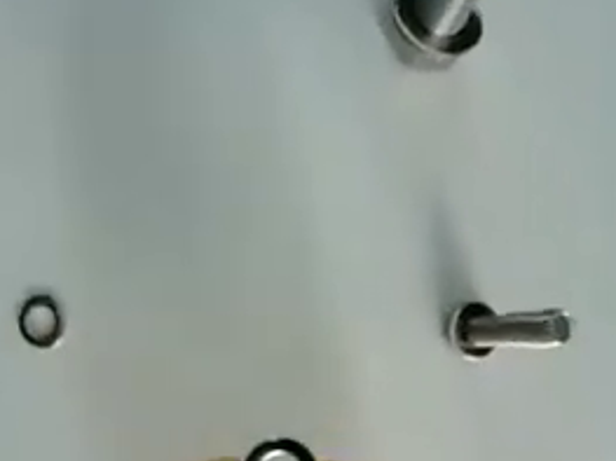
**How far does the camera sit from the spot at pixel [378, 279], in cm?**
17.0

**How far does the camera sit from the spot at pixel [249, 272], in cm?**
16.7

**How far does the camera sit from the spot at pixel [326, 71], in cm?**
18.5

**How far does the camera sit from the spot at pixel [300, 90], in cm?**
18.2

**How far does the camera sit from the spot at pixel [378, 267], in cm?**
17.1

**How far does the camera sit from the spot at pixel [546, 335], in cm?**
11.6

